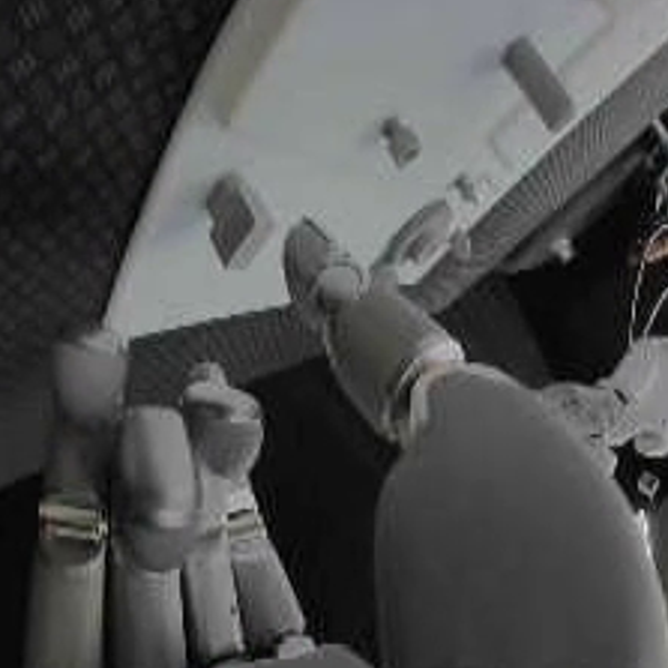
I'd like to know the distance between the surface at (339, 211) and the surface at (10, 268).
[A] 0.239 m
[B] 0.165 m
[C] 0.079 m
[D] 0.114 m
[B]
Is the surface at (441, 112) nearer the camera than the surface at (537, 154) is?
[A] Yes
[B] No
[A]
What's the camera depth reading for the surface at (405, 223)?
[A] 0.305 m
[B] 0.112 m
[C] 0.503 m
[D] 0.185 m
[A]
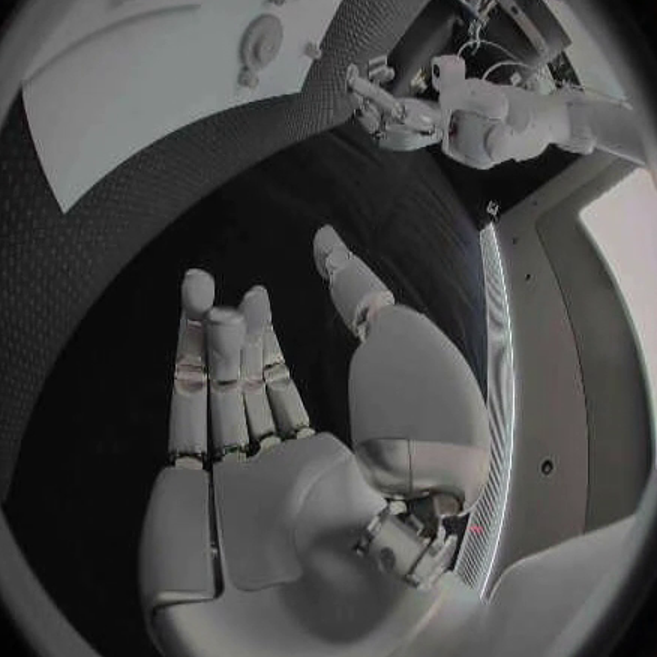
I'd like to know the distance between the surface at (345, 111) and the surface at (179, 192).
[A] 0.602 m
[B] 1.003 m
[A]
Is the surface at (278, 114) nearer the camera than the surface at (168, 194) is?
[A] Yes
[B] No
[B]
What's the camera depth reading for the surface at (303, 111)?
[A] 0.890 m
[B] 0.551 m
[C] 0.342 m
[C]
